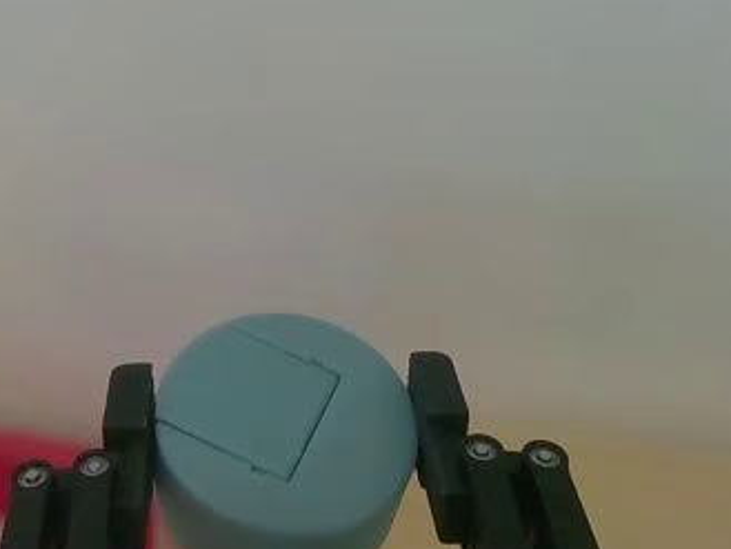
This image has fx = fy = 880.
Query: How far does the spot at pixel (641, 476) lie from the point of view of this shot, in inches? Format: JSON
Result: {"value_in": 14.4}
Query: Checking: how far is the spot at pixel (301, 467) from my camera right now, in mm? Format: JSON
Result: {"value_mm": 156}
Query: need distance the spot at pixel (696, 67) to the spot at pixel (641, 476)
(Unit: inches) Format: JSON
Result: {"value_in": 6.3}
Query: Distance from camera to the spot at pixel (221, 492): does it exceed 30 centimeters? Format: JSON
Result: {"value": false}
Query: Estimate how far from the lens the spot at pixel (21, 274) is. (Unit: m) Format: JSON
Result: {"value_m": 0.394}
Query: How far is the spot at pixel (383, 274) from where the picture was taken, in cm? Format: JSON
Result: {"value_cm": 36.7}
